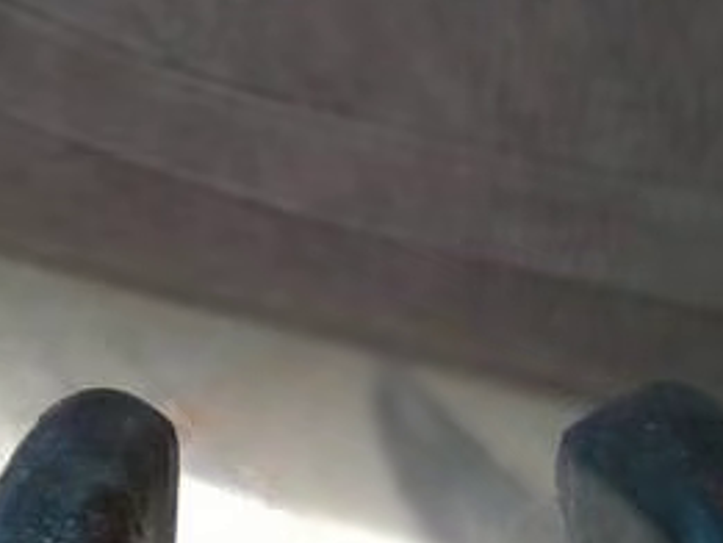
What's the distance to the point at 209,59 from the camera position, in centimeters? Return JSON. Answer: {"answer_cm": 27.9}
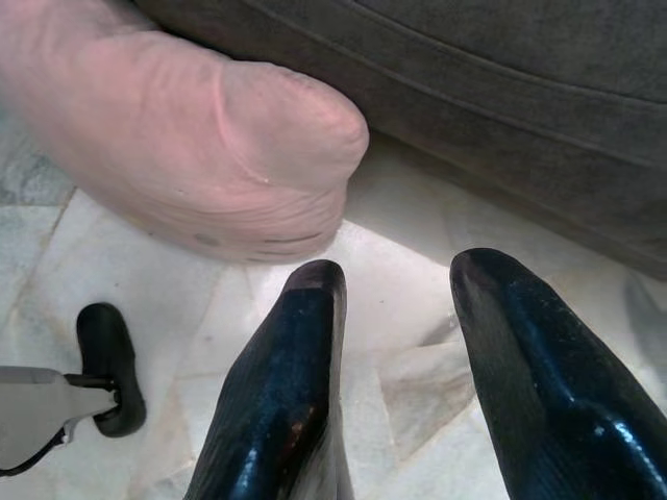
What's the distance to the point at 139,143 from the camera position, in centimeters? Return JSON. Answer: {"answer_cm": 37.7}
